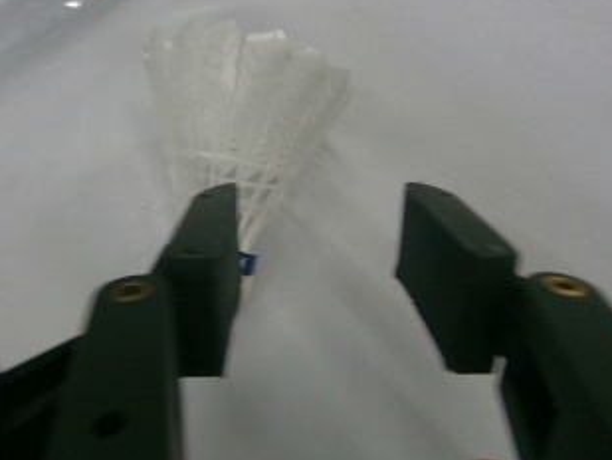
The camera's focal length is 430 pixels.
Input: Find a shuttlecock and give the pixel. (Use 'none' if it's out of view.)
Output: (242, 110)
Input: What's the range from the camera to the point at (189, 312), in m?
Output: 0.077 metres.
Input: Can you tell how far the point at (141, 24) is from the camera, in m?
Output: 0.188 metres.
